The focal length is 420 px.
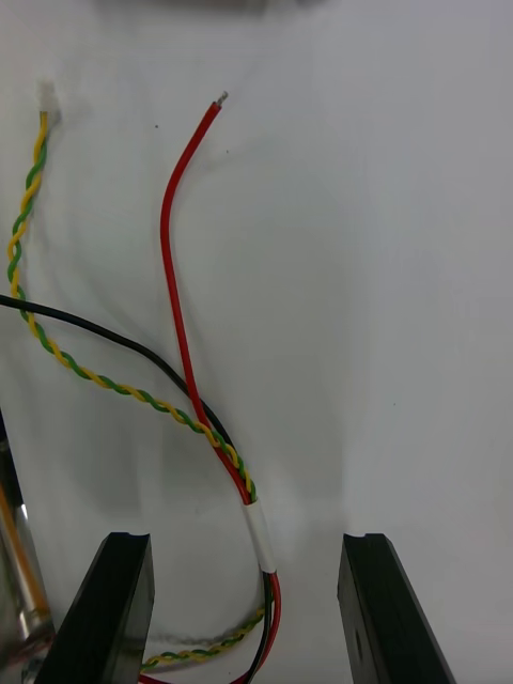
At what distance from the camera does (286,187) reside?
0.302ft

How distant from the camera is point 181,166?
3.51 inches

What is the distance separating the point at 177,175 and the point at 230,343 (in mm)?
39

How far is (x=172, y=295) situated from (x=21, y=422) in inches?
2.00

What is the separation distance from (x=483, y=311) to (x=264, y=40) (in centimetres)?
7.8

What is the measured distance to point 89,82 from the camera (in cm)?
8.5

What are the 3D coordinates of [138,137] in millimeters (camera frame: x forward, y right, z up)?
(88, -23, 43)

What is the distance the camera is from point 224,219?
93mm

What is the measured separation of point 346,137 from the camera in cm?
9.0

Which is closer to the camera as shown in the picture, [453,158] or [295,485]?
[453,158]

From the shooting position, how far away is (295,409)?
0.351 ft

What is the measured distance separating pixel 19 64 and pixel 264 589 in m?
0.142

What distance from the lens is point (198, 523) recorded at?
116 mm

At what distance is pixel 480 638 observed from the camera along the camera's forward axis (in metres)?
0.132

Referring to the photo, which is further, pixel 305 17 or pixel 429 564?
pixel 429 564

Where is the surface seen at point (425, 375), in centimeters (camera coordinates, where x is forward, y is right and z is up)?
(10.6, 4.5, -0.9)

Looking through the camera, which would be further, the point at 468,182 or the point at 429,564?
the point at 429,564

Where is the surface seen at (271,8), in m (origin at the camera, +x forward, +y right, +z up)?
(0.082, 0.005, 0.066)

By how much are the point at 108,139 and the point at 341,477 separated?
0.099 metres

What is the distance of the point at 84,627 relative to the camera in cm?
7.5

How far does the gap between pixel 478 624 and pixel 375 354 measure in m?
0.098
